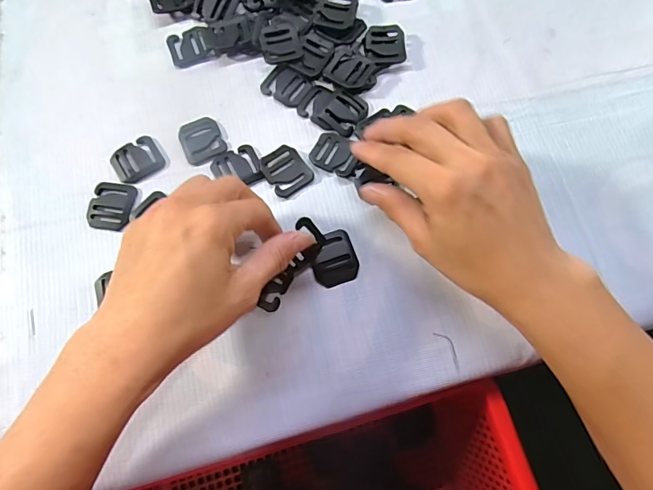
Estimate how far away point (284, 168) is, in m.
0.305
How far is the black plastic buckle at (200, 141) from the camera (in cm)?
32.0
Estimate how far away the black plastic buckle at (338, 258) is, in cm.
28.7
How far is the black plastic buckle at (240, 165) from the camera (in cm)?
31.0
